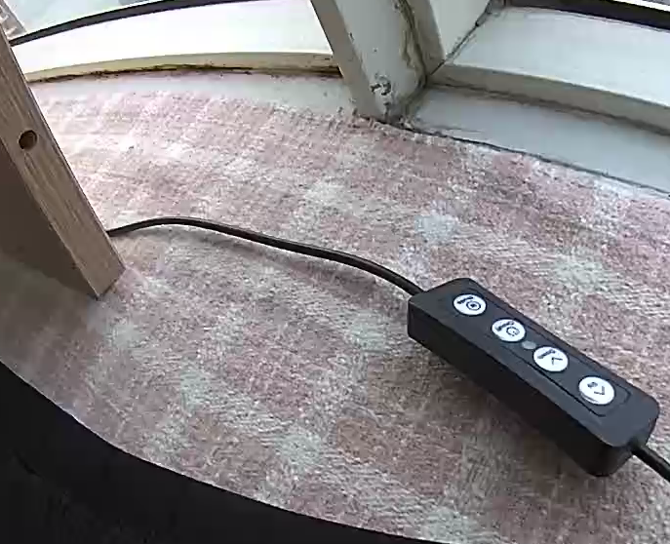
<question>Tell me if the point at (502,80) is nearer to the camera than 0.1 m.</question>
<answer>no</answer>
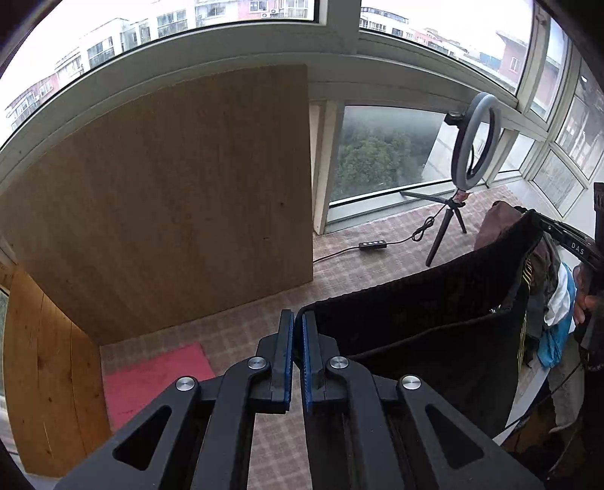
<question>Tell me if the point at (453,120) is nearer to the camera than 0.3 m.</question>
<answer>no</answer>
